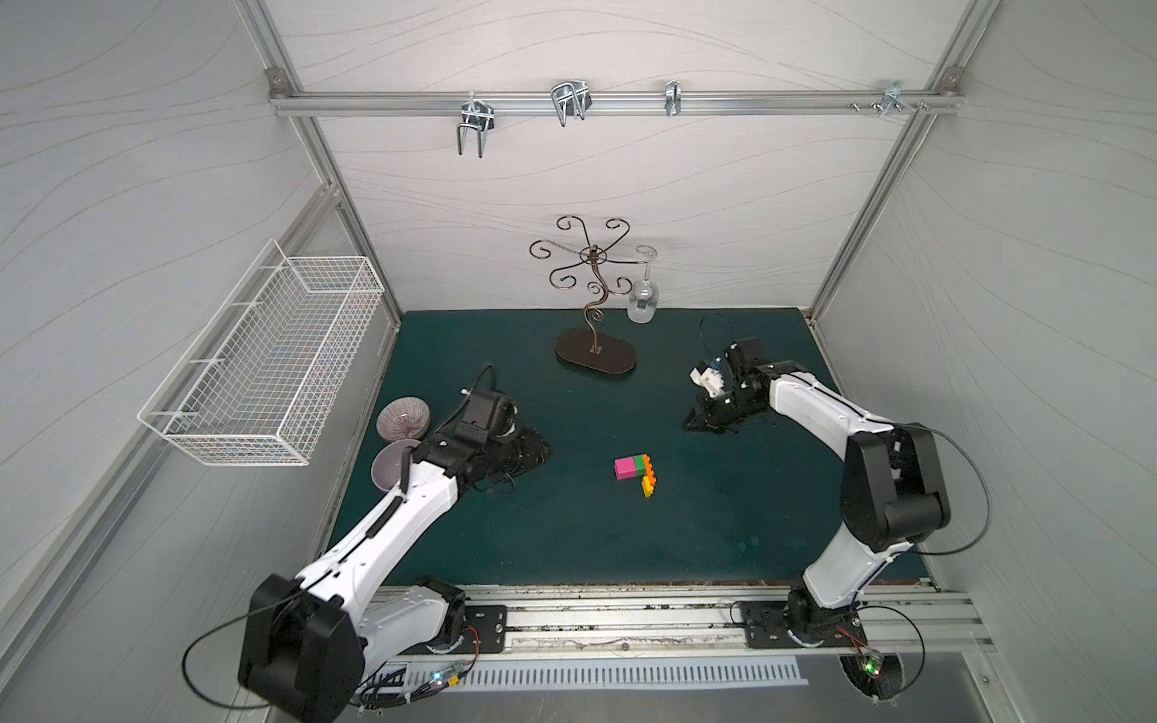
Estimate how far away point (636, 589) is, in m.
0.816
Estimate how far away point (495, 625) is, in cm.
74.9
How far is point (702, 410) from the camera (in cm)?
81.7
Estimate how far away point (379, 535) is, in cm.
46.4
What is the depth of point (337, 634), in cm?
38.6
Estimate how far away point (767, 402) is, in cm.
69.1
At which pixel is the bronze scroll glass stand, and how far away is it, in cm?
(586, 348), 112.9 cm
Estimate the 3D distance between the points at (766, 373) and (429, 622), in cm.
60.6
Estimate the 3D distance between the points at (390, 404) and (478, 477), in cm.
47.1
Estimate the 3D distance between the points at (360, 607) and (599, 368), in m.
0.770
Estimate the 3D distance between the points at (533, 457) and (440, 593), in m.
0.235
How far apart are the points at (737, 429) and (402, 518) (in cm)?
60.9
